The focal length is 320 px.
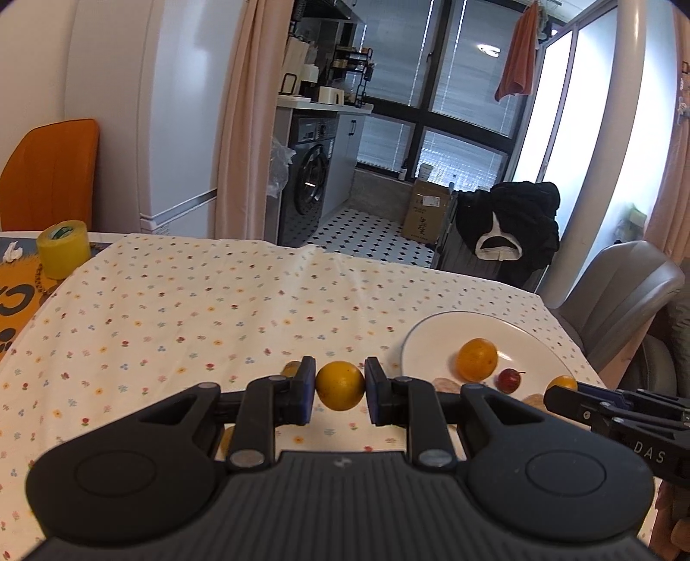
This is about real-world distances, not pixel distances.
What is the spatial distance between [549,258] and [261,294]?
42.62 inches

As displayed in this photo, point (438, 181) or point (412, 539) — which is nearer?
point (412, 539)

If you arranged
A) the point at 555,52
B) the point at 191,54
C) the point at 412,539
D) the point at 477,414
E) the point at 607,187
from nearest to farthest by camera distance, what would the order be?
the point at 412,539, the point at 477,414, the point at 191,54, the point at 607,187, the point at 555,52

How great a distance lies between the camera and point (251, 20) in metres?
0.75

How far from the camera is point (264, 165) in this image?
1.15 m

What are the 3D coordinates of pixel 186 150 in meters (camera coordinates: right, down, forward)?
(-0.466, -0.411, 0.816)

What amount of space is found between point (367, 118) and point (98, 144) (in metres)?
2.26

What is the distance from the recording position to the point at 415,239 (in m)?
2.45

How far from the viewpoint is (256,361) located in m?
0.26

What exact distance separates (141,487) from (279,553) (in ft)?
0.10

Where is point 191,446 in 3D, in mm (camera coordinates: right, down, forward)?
(-33, 35, 59)

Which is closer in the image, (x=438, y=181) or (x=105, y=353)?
(x=105, y=353)

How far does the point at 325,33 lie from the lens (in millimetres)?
2067

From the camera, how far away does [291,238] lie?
6.013 feet

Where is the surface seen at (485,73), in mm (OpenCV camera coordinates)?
(1148, -1723, 1955)

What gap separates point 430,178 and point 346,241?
3.293 ft

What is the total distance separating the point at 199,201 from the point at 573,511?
3.697 ft

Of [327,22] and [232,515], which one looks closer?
[232,515]

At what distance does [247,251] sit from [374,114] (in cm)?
248.7

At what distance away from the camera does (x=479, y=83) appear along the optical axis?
202.1cm

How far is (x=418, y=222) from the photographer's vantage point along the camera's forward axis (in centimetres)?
238.4

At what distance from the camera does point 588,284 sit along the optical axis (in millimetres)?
955

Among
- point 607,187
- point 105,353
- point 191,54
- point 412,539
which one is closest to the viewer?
point 412,539
